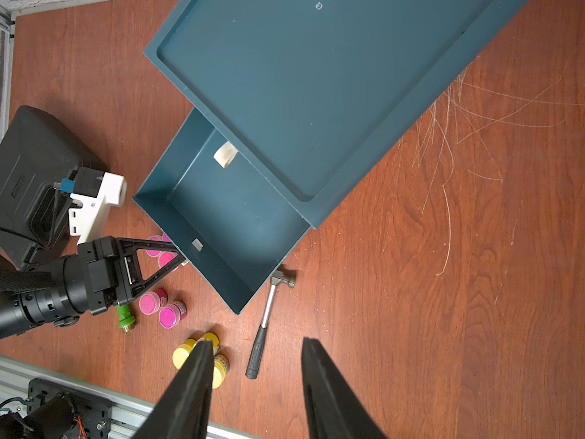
pixel (538,402) camera range ... 35.5 centimetres
pixel (17,301) distance to camera ... 21.2 centimetres
Distance (pixel (341,95), pixel (134,25)) ... 48.2 centimetres
pixel (134,25) or pixel (534,328) nearer camera ... Pixel (534,328)
camera range to pixel (287,71) ... 16.5 centimetres
depth to pixel (60,207) ... 39.0 centimetres
